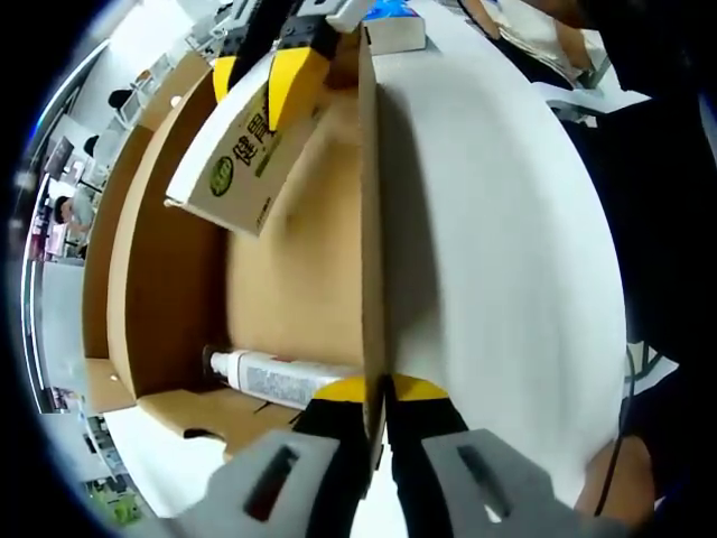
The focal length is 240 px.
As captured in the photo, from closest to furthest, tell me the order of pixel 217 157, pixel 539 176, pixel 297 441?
pixel 297 441, pixel 217 157, pixel 539 176

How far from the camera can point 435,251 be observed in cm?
15.5

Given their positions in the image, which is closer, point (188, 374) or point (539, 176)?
point (188, 374)

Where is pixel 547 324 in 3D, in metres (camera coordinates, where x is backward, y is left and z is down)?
(-0.134, -0.122, 0.037)

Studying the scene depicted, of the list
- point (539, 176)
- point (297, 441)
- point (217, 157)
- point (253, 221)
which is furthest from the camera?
point (539, 176)

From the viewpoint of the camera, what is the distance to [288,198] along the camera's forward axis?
17.4 cm

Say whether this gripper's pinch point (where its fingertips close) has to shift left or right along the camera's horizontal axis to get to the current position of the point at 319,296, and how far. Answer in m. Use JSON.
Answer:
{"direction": "left", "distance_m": 0.035}

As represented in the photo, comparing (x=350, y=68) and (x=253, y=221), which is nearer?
(x=253, y=221)

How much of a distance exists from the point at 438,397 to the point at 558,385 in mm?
126

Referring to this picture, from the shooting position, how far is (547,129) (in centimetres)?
15.6

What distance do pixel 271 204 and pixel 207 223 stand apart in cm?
8.9

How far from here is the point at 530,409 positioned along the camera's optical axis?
12.4 cm

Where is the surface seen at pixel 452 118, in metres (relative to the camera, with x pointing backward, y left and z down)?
(-0.170, -0.067, -0.137)

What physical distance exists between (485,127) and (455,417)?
0.215m

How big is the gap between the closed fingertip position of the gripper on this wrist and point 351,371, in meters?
0.016

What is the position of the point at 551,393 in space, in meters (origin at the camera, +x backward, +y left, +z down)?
(-0.123, -0.131, 0.091)

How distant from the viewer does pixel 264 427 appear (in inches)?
3.64

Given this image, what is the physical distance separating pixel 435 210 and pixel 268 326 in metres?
0.148

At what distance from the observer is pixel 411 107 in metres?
0.178

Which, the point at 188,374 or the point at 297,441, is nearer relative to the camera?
the point at 297,441

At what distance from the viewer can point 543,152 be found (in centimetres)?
15.3

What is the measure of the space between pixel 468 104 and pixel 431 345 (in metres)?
0.214

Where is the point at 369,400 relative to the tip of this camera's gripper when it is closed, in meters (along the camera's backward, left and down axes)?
(0.045, 0.000, -0.003)

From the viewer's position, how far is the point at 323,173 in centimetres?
17.3

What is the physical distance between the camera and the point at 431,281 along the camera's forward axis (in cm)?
15.2

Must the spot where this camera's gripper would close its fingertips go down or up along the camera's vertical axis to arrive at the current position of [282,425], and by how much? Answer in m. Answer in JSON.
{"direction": "down", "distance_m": 0.030}

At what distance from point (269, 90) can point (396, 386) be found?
152mm
